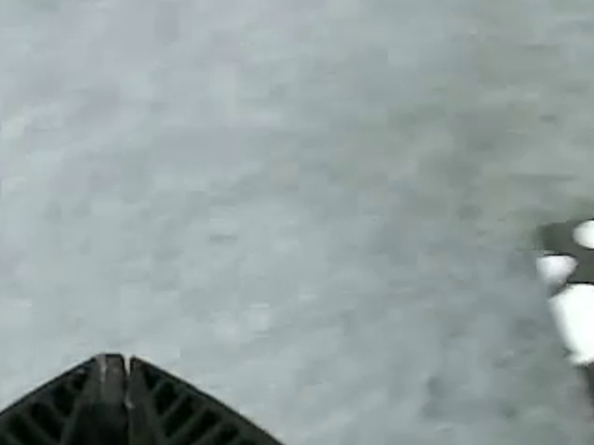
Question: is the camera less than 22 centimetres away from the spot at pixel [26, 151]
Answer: nope

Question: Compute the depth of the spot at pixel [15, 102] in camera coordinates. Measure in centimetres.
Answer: 29.9

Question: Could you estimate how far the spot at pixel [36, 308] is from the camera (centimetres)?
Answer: 28.3

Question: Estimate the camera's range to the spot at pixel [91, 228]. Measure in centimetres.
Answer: 28.9

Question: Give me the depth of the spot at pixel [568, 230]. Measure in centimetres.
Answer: 28.9

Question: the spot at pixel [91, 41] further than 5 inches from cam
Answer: yep

